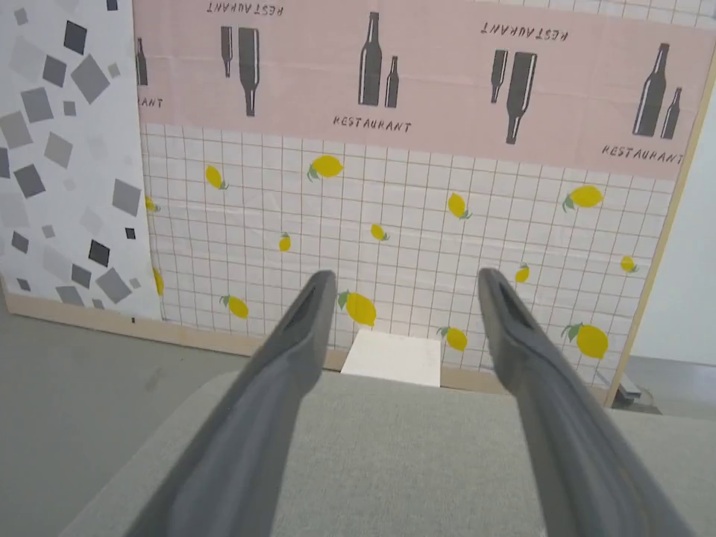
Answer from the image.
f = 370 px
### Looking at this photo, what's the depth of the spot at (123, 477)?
That's 13.1 inches.

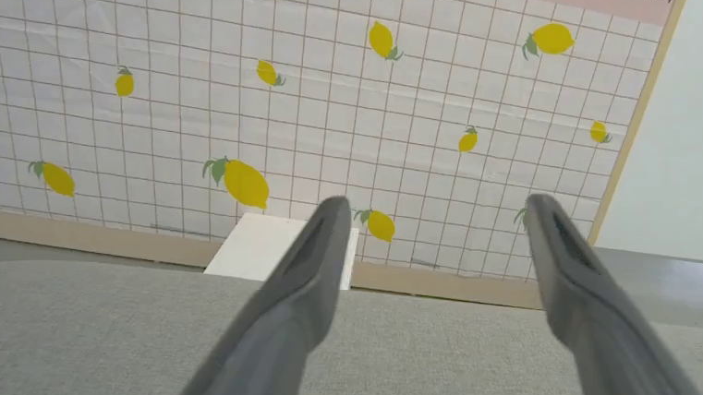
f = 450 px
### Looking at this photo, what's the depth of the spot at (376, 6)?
That's 28.4 inches.

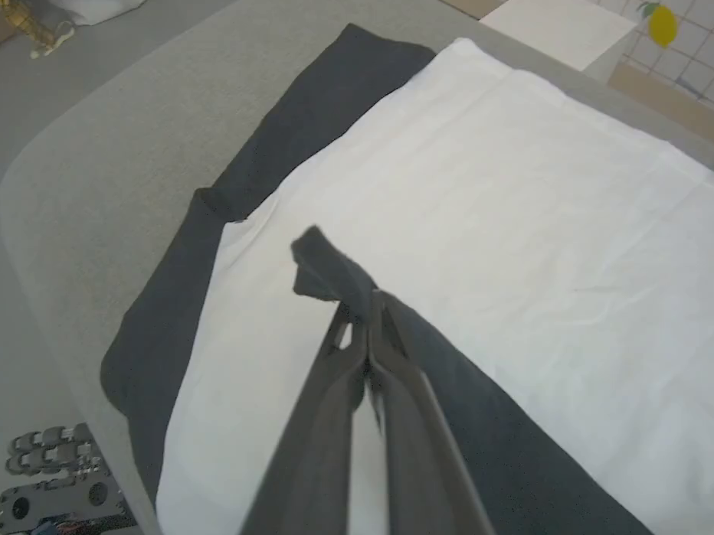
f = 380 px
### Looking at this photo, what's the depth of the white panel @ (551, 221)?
That's 10.2 inches.

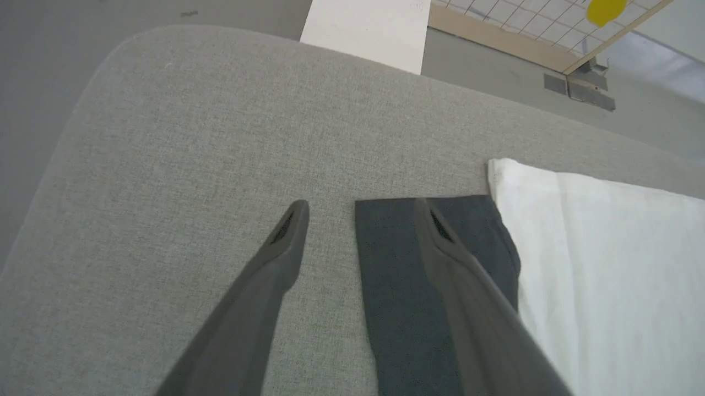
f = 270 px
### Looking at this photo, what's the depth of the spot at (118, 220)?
That's 6.8 inches.

